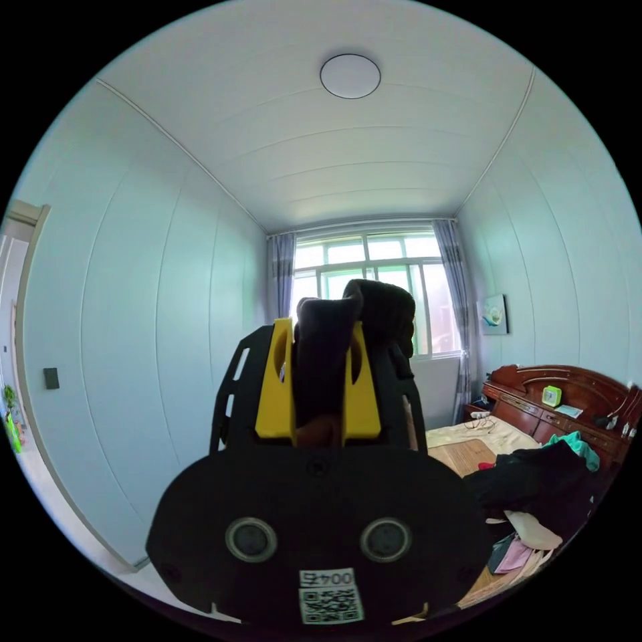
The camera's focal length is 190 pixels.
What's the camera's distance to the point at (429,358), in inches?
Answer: ~110.2 inches
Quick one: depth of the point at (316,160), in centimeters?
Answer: ~195.7 centimeters
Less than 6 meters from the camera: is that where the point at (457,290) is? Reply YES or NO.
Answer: YES
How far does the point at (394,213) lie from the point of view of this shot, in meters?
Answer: ~2.977 meters
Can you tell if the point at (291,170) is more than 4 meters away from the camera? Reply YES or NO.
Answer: NO
